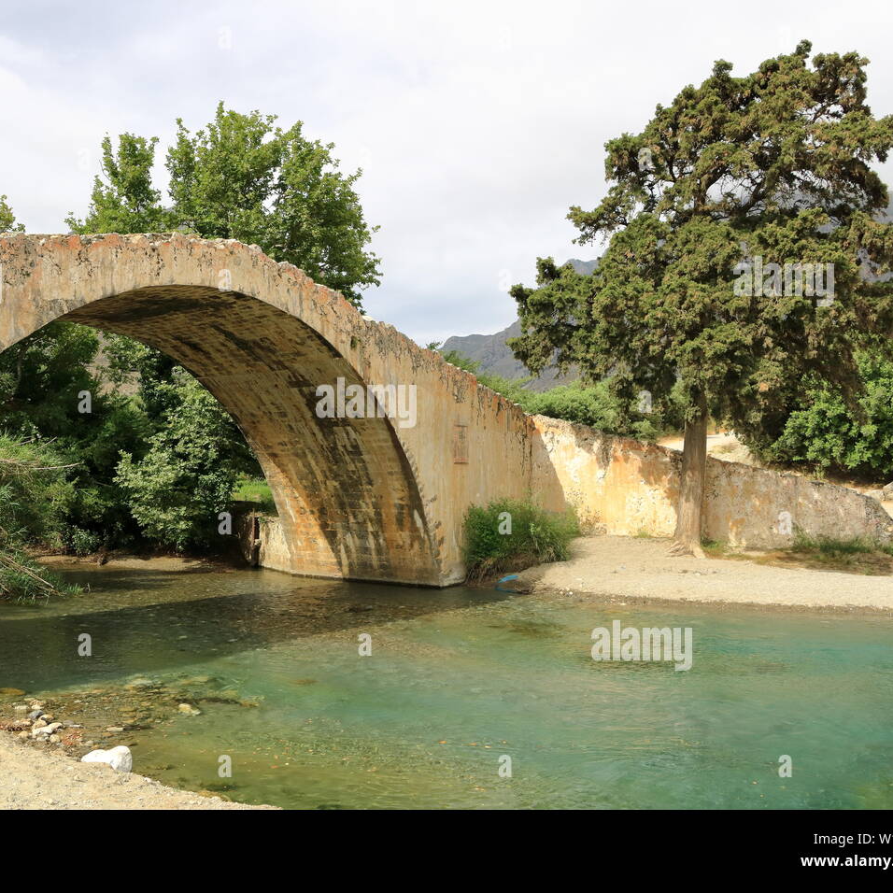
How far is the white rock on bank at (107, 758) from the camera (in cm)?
594.9
